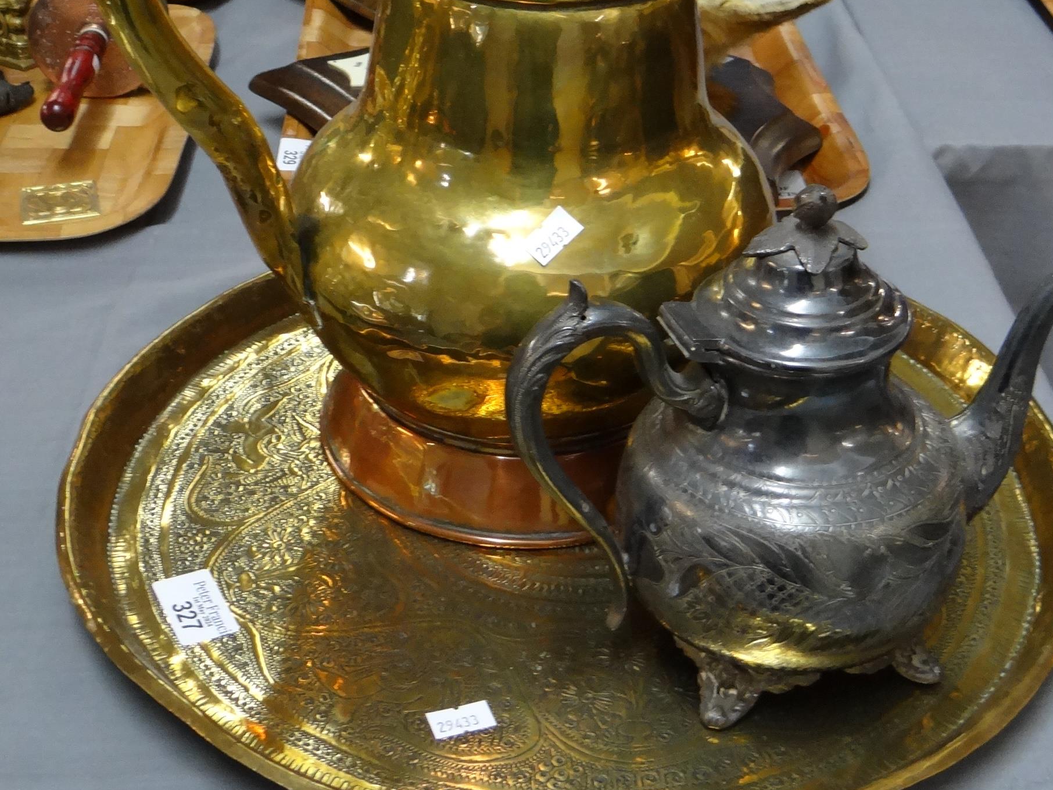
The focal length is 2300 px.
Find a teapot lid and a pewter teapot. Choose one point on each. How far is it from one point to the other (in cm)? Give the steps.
Teapot lid: pixel (794, 299), depth ~ 93.4 cm
Pewter teapot: pixel (787, 463), depth ~ 95.2 cm
Difference across the image ~ 6.8 cm
Depth difference = 95.2 - 93.4 = 1.8 cm
Straight-line distance = sqrt(difference across the image**2 + depth difference**2) = sqrt(6.8**2 + 1.8**2) = 7.0 cm
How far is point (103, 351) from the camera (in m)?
1.249
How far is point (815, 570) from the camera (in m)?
0.943
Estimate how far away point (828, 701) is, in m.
0.998
